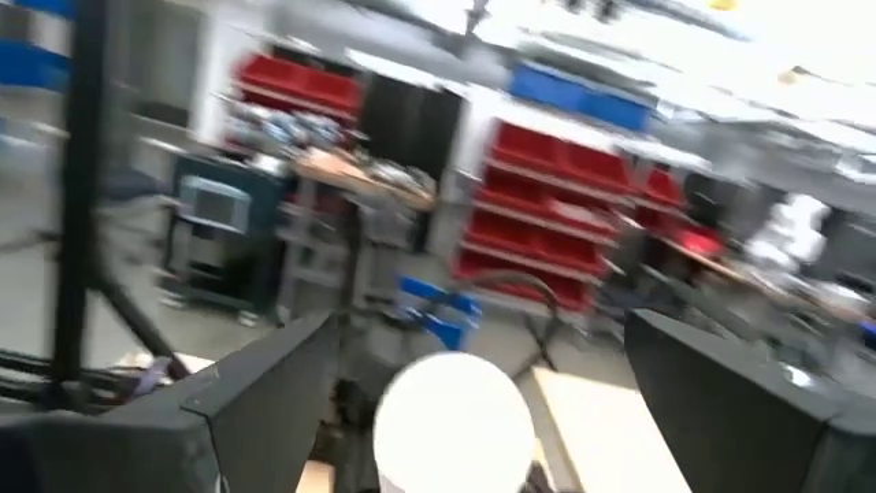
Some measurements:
- Wrist image vertical direction from the gripper's centerline for the bulb @ (x=452, y=416): down
- the bulb @ (x=452, y=416) forward distance from tips along the tool axis: 2.6 cm
